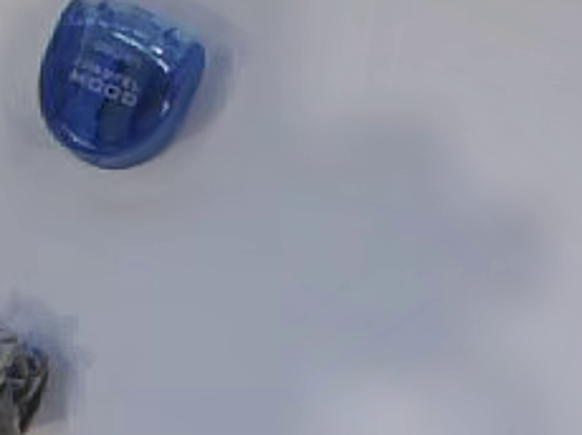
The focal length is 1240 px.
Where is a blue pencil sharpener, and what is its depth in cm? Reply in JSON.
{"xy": [120, 74], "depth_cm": 30.6}
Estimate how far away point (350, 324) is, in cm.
31.6
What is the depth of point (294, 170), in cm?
32.0
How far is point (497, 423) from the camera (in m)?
0.312
